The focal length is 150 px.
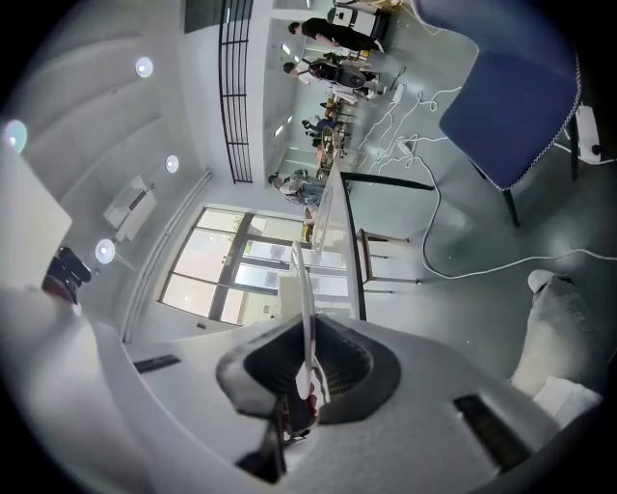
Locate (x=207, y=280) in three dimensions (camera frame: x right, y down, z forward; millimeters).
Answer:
(-2850, 1013, 3502)

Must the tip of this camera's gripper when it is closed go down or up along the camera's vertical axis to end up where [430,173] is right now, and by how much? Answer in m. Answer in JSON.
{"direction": "up", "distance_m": 0.593}

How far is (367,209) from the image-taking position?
1918 mm

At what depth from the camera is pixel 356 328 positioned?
0.263 ft

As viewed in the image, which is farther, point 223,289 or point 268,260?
point 268,260

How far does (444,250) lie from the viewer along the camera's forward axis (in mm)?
725

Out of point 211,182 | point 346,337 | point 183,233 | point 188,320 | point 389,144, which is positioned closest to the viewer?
point 346,337

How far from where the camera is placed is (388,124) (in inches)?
56.58

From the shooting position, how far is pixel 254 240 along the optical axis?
441.2 centimetres

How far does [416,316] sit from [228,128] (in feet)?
19.237

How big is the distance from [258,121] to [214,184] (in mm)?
3069

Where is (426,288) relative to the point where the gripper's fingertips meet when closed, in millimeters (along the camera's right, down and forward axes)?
(799, 254, 708)

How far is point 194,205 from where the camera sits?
14.268 feet

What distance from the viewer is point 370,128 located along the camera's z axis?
199.6 cm

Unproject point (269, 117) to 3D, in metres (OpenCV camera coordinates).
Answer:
(-1.235, -3.830, 3.498)

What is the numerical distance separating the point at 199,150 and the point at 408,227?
6.469m

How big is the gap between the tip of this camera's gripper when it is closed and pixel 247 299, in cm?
402.7

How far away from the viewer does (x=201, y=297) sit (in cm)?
321.3

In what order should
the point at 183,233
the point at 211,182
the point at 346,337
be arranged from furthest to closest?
the point at 211,182
the point at 183,233
the point at 346,337

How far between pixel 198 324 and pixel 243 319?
113.8 cm

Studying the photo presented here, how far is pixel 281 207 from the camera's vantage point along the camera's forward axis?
15.710 ft

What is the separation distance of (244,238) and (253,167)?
2.590 metres

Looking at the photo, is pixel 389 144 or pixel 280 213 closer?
pixel 389 144

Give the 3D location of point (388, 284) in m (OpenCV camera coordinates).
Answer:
(0.727, 0.377, 1.244)

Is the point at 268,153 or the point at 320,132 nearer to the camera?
the point at 320,132

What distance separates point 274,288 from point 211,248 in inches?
92.34

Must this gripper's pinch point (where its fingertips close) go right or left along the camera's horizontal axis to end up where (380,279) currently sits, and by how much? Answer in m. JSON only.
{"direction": "right", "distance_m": 0.465}
